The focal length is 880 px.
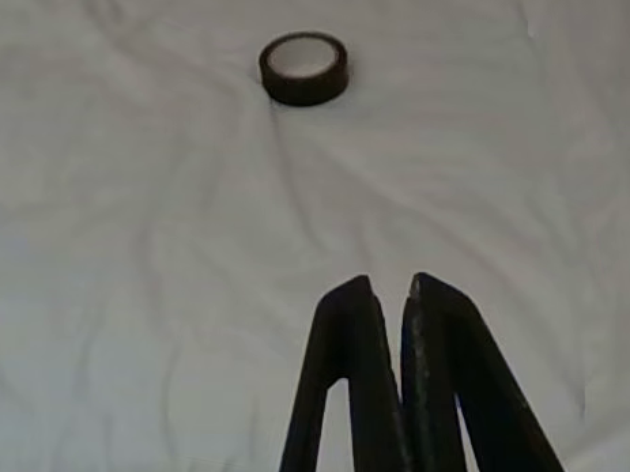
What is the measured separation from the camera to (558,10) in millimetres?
554

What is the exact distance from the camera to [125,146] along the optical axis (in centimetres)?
50.4

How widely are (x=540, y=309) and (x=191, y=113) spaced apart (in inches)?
9.52

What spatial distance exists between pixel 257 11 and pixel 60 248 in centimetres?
27.4

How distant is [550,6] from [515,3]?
0.07 meters

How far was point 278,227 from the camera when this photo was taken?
0.45m

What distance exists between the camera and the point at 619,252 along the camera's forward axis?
38.8cm

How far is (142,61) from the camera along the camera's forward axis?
580 mm

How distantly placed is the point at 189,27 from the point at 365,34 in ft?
0.39

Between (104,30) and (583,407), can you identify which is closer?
(583,407)

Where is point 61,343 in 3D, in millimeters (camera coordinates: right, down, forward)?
(-114, 49, 397)

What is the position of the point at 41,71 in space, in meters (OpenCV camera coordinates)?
(-0.171, -0.101, 0.570)

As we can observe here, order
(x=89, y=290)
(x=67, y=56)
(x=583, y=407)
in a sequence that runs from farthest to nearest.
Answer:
(x=67, y=56) → (x=89, y=290) → (x=583, y=407)

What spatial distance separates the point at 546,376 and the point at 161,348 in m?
0.17

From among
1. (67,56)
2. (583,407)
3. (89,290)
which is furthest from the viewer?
(67,56)

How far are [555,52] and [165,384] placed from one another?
12.20 inches

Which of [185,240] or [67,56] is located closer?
[185,240]

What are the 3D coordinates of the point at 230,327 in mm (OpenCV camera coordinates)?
(-38, 42, 398)

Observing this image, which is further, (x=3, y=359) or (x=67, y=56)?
(x=67, y=56)

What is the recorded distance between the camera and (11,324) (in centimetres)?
40.6

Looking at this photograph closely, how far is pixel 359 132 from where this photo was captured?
1.689ft

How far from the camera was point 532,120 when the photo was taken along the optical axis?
517 millimetres

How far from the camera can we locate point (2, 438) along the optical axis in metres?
0.37
